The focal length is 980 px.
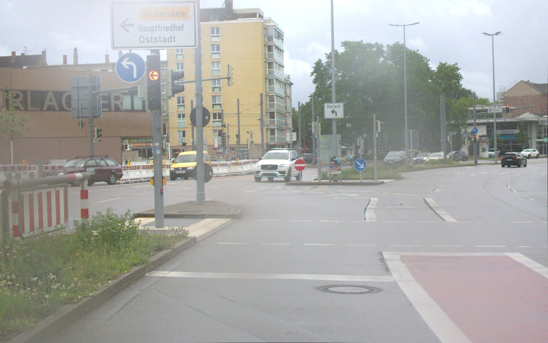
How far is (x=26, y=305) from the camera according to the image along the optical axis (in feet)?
27.0

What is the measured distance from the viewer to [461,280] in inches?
465

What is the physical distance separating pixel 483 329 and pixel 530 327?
0.55 meters

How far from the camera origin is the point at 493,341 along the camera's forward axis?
8045 millimetres

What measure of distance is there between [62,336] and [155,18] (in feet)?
40.3

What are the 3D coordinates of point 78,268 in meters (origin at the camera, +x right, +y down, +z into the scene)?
(-2.16, 1.11, 10.88)

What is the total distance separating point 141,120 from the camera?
71.6 m

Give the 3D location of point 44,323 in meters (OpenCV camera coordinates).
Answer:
(-1.89, 1.28, 8.10)

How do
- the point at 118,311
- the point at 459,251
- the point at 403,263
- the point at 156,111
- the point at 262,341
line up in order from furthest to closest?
1. the point at 156,111
2. the point at 459,251
3. the point at 403,263
4. the point at 118,311
5. the point at 262,341

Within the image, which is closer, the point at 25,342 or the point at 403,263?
the point at 25,342

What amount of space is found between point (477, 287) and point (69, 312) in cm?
499

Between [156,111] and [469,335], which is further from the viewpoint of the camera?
[156,111]

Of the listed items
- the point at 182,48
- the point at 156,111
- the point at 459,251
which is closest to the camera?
the point at 459,251

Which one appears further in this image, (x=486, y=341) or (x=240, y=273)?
(x=240, y=273)

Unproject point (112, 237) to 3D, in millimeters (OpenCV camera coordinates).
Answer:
(-2095, 909, 12866)

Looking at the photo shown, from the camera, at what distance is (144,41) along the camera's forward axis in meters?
19.3

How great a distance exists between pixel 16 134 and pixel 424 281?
57.1m

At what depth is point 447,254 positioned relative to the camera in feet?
48.9

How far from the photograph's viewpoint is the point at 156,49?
63.6 feet

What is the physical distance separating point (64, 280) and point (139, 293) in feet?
3.60

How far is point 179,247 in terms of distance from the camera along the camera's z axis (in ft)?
47.6

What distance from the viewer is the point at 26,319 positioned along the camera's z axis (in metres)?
8.01

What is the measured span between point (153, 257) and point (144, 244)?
1.71 feet
